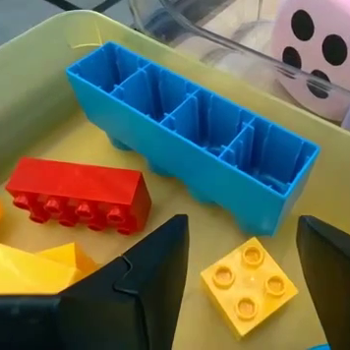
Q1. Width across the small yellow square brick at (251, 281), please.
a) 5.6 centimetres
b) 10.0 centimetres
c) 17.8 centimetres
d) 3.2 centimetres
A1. d) 3.2 centimetres

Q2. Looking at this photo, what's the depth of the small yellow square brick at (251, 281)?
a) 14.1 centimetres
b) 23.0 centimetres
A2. a) 14.1 centimetres

